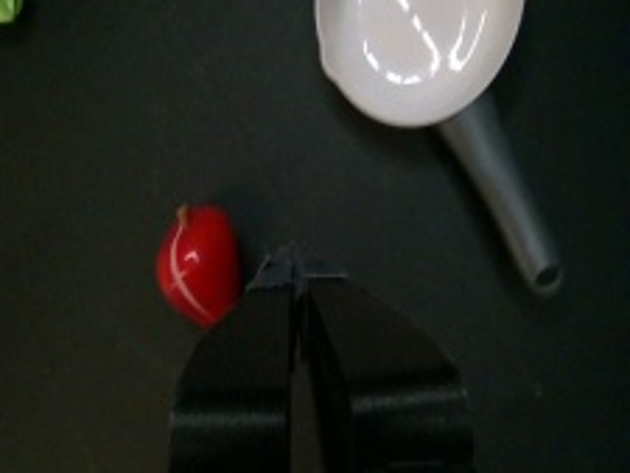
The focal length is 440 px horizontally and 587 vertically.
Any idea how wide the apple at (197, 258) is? Roughly 5.1 cm.
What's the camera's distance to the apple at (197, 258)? That's 27.0 cm.
